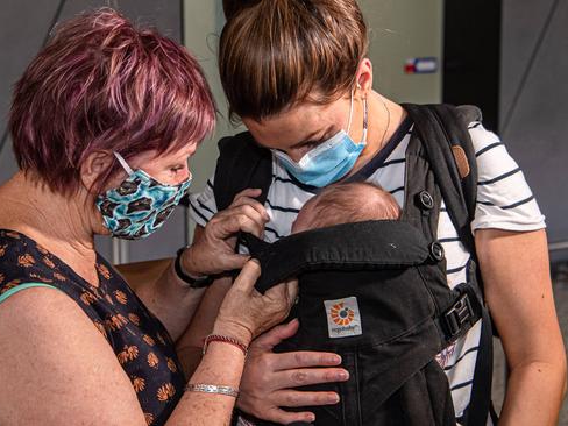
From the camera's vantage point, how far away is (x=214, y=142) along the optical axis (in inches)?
140

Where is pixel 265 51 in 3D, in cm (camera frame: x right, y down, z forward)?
(-3, -27, 146)

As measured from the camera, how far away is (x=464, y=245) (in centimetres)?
160

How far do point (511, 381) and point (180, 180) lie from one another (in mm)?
701

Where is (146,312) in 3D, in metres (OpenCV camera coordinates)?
(-0.26, 0.19, 1.65)

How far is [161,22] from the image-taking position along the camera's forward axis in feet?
12.4

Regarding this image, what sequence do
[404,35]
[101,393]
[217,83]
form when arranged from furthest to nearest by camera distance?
1. [404,35]
2. [217,83]
3. [101,393]

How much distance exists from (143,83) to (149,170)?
154 mm

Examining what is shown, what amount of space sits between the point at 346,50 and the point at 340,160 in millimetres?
205

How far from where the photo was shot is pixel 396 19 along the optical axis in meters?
4.60

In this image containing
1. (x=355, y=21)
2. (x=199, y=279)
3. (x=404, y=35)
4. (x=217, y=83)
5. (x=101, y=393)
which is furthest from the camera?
(x=404, y=35)

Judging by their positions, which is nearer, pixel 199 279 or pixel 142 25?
pixel 142 25

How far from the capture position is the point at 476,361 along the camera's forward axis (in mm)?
1651

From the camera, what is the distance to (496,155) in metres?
1.56

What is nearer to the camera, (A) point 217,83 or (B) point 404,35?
(A) point 217,83

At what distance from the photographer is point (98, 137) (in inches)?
53.3

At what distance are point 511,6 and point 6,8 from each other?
2.65 meters

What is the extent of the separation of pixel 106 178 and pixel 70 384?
35cm

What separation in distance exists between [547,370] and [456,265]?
0.81 feet

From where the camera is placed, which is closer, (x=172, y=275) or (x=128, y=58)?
(x=128, y=58)

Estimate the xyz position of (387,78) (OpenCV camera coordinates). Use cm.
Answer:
(53, -69, 453)

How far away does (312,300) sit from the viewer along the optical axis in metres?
1.54

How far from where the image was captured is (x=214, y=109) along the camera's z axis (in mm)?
1495
